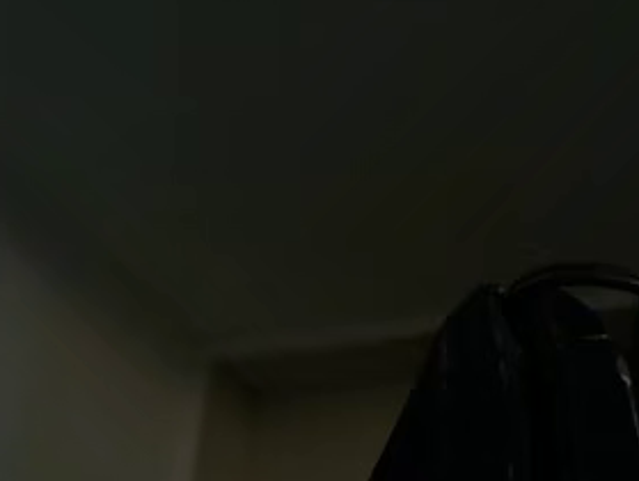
Could you estimate how far pixel (305,209) is from the camera, in cm? Just the number. 71.1
So how far away from us is pixel (346,255) in this picture, in cm? Just the number. 74.9
Which lies at the greater depth: pixel (250,204) or pixel (246,459)? pixel (246,459)
Range to pixel (434,216), in cm? Just the number. 70.7
Pixel (298,230): less than 100 centimetres from camera? Yes.
